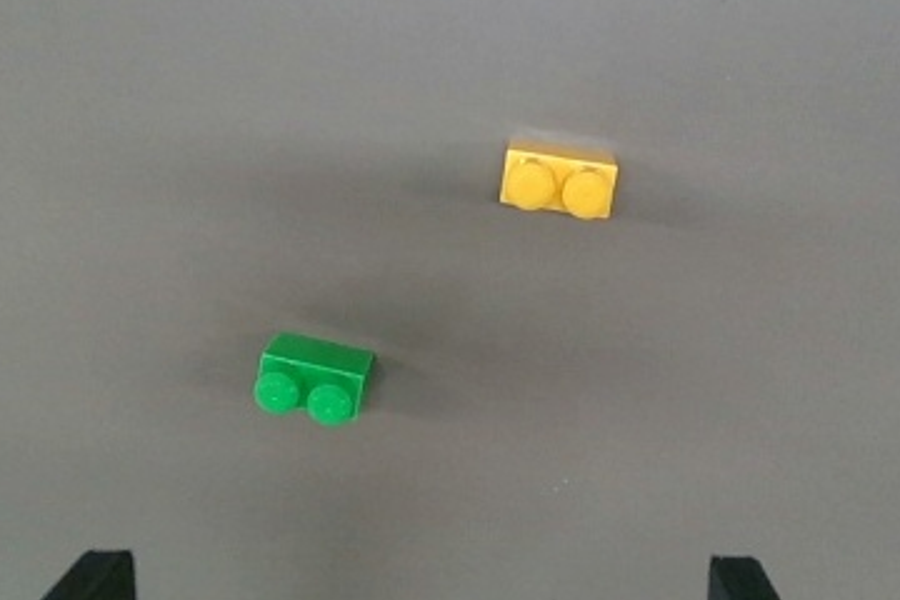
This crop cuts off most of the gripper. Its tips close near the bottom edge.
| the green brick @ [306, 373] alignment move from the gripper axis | Left by 10 cm, down by 7 cm. |
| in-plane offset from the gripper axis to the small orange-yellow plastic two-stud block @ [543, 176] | Right by 4 cm, up by 5 cm. |
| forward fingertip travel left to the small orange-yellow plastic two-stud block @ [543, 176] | 38 cm. |
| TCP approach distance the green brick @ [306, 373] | 42 cm. |
